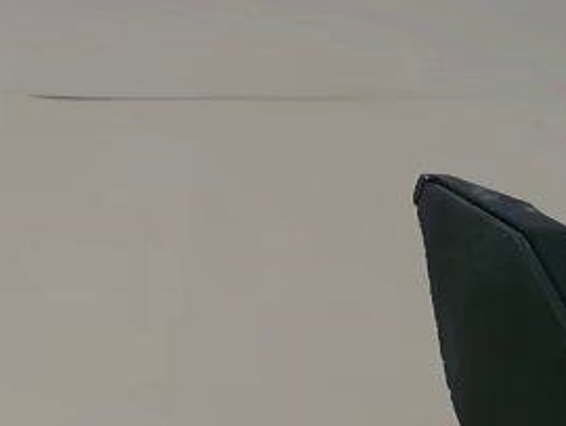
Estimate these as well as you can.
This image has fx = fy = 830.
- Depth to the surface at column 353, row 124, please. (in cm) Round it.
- Around 39 cm.
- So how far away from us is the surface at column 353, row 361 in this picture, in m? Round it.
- Around 0.27 m.
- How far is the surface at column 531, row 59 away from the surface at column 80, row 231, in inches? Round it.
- Around 10 in.
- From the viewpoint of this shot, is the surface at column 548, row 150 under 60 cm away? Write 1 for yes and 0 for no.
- 1
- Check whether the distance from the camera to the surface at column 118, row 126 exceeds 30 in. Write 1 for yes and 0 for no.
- 0
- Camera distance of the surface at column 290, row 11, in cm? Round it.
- Around 49 cm.
